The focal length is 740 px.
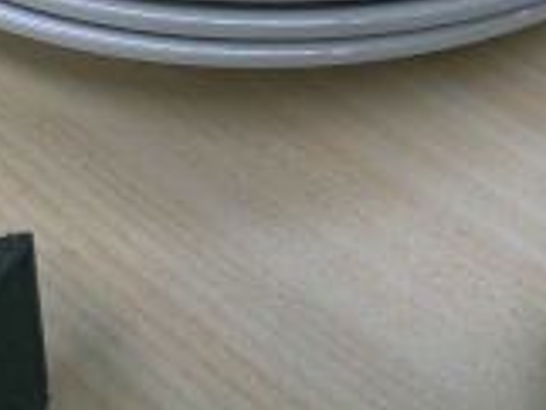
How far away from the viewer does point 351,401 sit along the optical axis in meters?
0.101

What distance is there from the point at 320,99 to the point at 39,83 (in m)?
0.049

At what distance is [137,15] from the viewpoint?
0.103 metres

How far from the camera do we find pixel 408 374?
0.336ft

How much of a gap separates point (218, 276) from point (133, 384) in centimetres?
2.0

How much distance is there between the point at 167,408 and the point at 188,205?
0.032 metres

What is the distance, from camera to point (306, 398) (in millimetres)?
101

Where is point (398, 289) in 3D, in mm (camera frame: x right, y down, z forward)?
(18, 13, 109)

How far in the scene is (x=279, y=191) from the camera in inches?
4.65

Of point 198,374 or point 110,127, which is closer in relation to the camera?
point 198,374

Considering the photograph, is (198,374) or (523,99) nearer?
(198,374)

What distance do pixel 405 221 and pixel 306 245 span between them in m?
0.016

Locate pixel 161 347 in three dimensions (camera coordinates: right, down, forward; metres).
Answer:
(-0.016, 0.020, 0.105)

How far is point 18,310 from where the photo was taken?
0.256 feet

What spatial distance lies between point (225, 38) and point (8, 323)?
0.052 m

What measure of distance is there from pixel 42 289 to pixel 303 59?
0.051 m

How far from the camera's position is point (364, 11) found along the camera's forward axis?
0.103 m

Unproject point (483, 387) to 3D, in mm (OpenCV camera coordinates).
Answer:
(29, 25, 102)

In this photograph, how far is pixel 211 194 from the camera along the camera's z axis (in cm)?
11.8

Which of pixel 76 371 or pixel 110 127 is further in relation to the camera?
pixel 110 127

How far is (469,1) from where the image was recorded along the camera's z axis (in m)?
0.105
